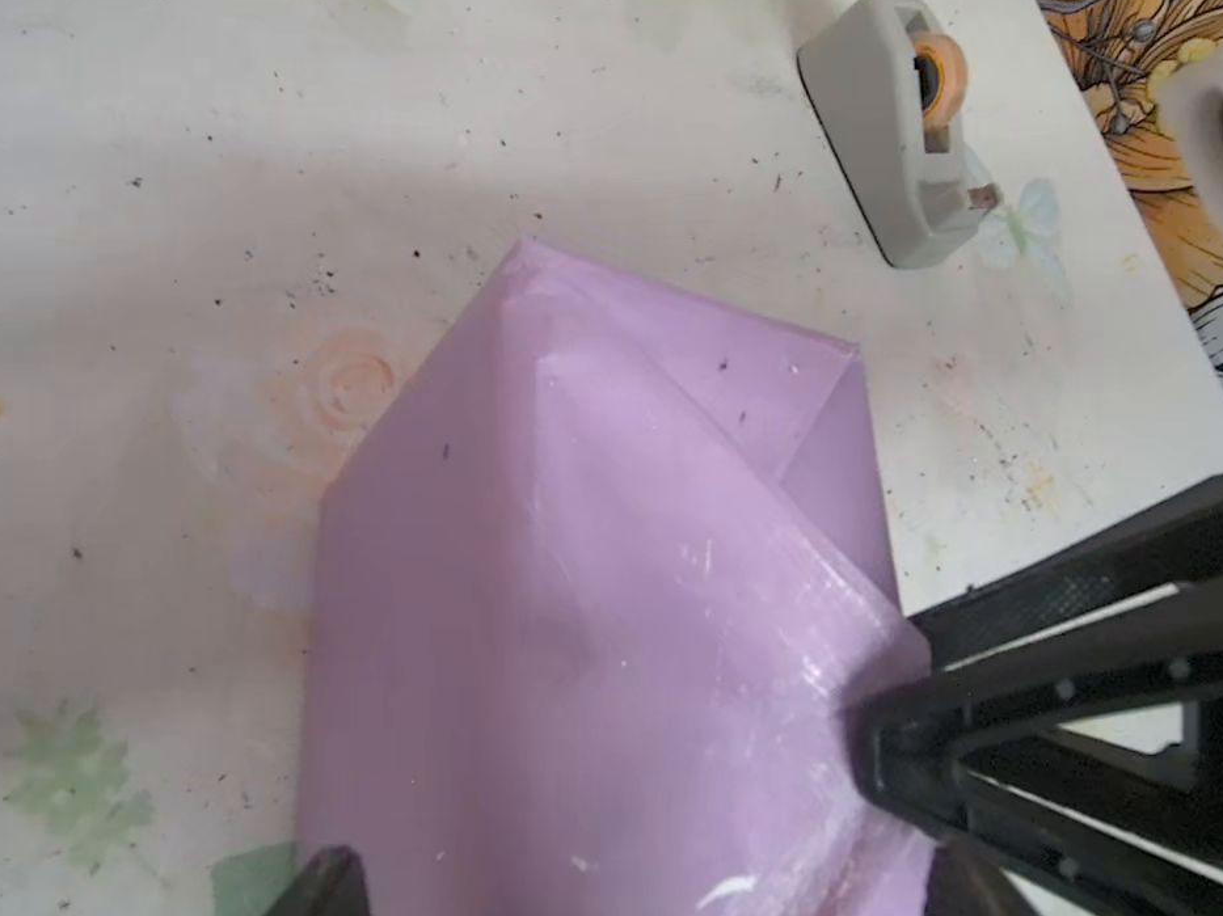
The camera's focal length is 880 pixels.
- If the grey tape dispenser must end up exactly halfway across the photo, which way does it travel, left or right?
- Left.
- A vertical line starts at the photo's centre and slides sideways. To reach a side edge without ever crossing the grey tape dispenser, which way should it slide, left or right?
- Left.
